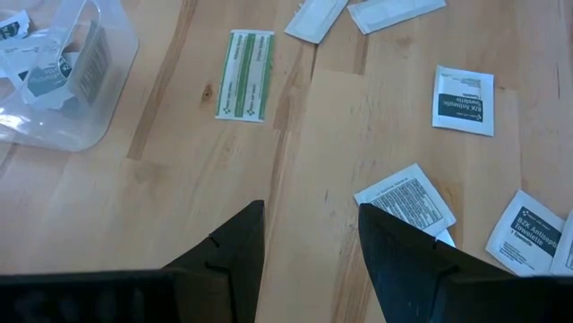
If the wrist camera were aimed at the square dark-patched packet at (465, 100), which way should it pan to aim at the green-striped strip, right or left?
Left.
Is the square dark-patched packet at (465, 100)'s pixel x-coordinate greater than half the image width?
Yes.
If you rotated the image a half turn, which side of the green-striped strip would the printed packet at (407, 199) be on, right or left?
Left.
